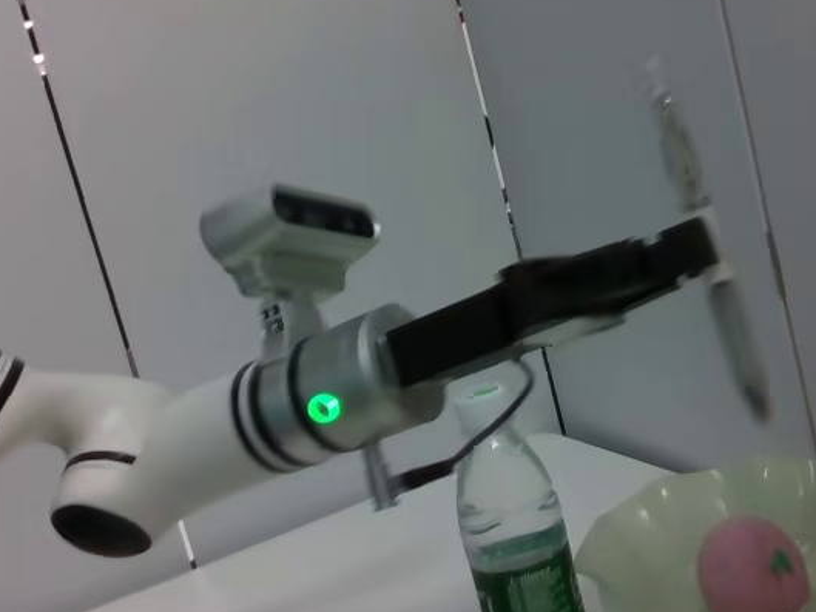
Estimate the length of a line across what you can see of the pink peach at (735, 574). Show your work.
Physical size ≈ 6.2 cm
Edge pixels: (697, 574), (805, 574)
Size in the image = 805 - 697 = 108 px
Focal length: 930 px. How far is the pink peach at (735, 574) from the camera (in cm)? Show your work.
Distance from the camera = focal length × physical size / size in the image = 930 × 6.2 / 108 = 53.4 cm
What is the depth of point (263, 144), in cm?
88.7
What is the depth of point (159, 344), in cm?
85.7
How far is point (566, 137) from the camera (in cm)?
84.3
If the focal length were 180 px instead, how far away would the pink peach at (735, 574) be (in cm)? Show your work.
Distance from the camera = focal length × physical size / size in the image = 180 × 6.2 / 108 = 10.3 cm
